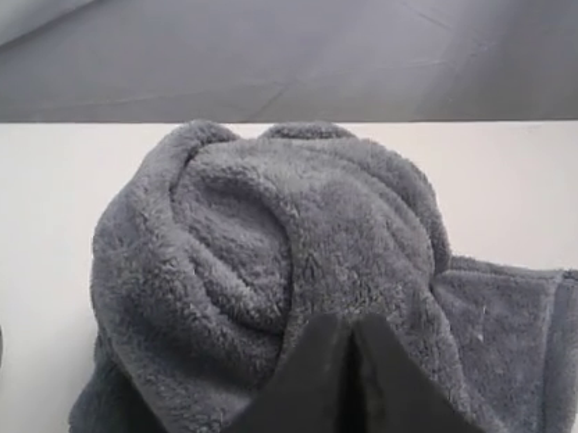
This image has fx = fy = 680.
**Question:** How far off is the surface at column 21, row 61 from the surface at column 506, row 64?
**Answer:** 787 millimetres

**Question:** Report the depth value at the surface at column 21, row 61.
**Answer:** 1154 millimetres

**Question:** Is the surface at column 329, row 24 more remote from the camera than the surface at column 338, row 386?
**Answer:** yes

**Question:** Could you estimate how far the surface at column 117, row 67 is from the camera?
**Answer:** 1147 millimetres

**Question:** what is distance of the surface at column 288, row 14 to the camera
**Answer:** 1086 millimetres

**Question:** Camera-to-surface at column 506, row 64 range?
**Answer:** 1090 millimetres

**Question:** Report the point-to-point distance between the surface at column 288, row 14 and the surface at column 329, row 24.
**Answer:** 68 millimetres

